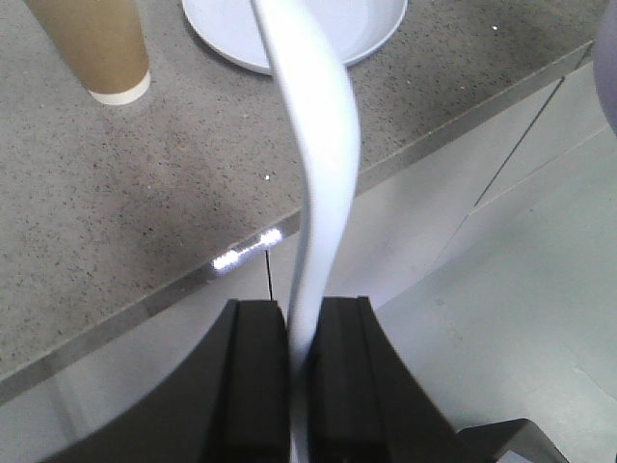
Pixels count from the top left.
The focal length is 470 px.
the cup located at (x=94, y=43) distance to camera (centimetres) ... 38
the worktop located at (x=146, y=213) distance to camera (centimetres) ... 39
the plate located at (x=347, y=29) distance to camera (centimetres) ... 49
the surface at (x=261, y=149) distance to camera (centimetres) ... 43
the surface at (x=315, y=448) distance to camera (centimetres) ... 7
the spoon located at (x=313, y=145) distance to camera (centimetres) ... 10
